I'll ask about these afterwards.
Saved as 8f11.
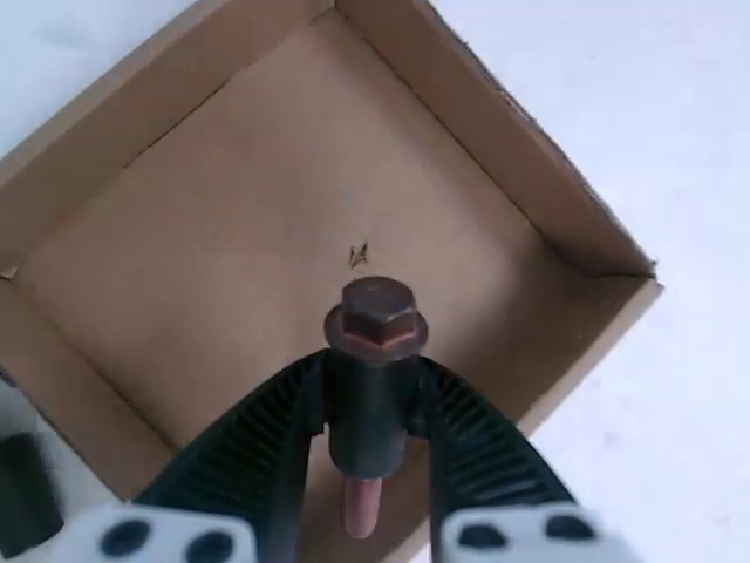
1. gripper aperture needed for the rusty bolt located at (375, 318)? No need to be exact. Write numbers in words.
Two centimetres.
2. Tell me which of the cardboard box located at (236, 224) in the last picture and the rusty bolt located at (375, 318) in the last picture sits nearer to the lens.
The rusty bolt.
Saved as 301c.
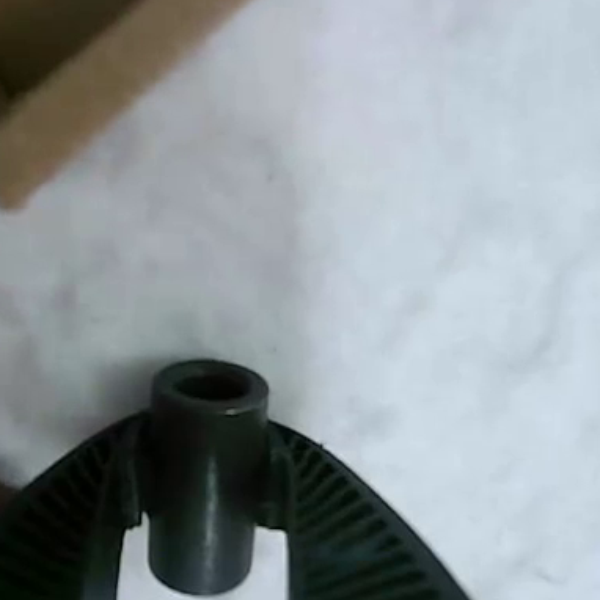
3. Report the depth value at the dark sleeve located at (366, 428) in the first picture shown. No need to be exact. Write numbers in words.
Eleven centimetres.
